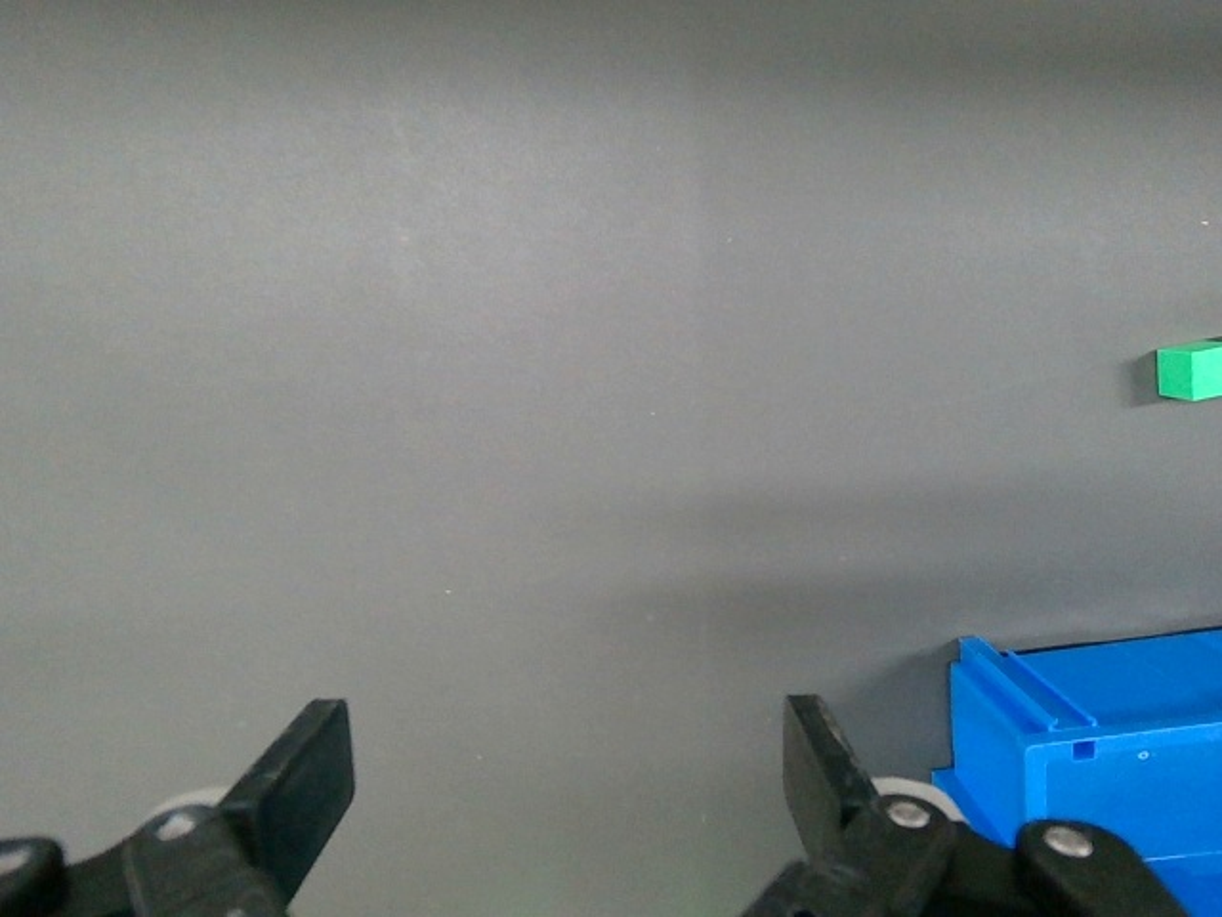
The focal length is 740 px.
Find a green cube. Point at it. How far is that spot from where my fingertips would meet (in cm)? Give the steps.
Where the fingertips would meet: at (570, 746), depth ≈ 16.4 cm
Green cube: at (1186, 369), depth ≈ 52.0 cm
Ahead = object depth - fingertip depth = 52.0 - 16.4 = 35.6 cm
Right of the fingertips ≈ 41.4 cm
Down from the fingertips ≈ -13.1 cm
Distance = sqrt(ahead^2 + right^2 + down^2) = sqrt(35.6^2 + 41.4^2 + (-13.1)^2) = 56.2 cm
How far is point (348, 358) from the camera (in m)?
0.539
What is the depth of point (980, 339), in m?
0.539
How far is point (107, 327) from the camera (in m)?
0.533
